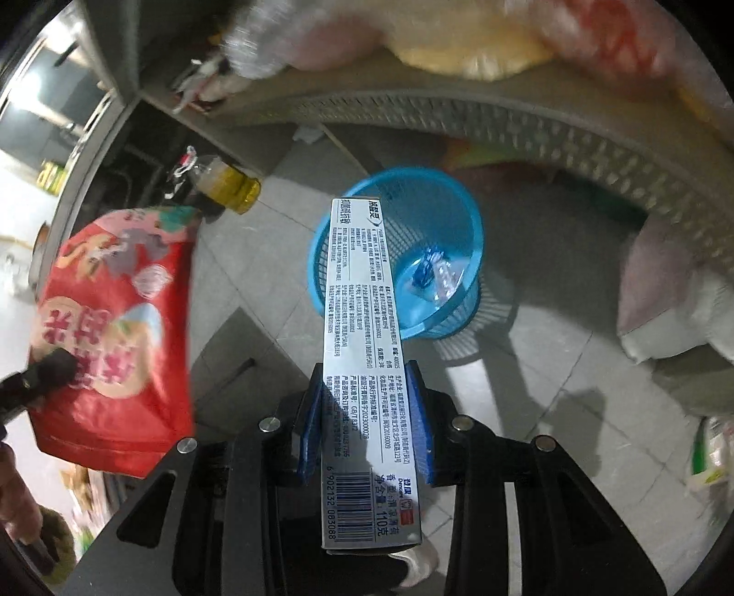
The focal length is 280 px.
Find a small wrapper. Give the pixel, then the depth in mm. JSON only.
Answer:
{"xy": [431, 271], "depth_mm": 518}

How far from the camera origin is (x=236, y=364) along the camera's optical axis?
2.579 ft

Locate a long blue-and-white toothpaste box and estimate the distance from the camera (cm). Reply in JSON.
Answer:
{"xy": [363, 358], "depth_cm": 11.1}

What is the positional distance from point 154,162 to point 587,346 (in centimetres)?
173.9

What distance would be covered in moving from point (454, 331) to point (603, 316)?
0.913 feet

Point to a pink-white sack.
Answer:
[665,294]

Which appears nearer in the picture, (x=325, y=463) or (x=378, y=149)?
(x=325, y=463)

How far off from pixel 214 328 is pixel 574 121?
1.067 metres

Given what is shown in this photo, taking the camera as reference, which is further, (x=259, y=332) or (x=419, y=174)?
(x=259, y=332)

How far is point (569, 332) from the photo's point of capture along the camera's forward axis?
37.7 cm

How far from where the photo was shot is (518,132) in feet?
0.549

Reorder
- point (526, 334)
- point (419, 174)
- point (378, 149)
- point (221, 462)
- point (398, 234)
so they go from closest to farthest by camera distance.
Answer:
point (221, 462) < point (419, 174) < point (526, 334) < point (398, 234) < point (378, 149)

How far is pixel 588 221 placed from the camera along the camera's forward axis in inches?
15.27

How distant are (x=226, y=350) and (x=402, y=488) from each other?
89.1 cm

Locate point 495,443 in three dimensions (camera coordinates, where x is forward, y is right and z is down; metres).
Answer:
(0.064, 0.035, 0.038)

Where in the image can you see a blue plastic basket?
(459, 220)

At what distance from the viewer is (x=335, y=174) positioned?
786 millimetres

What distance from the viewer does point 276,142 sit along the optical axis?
953mm

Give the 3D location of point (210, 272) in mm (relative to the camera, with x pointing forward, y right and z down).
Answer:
(1041, -637, -127)

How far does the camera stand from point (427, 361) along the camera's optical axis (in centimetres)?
49.8

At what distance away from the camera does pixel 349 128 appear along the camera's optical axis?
46.9 cm
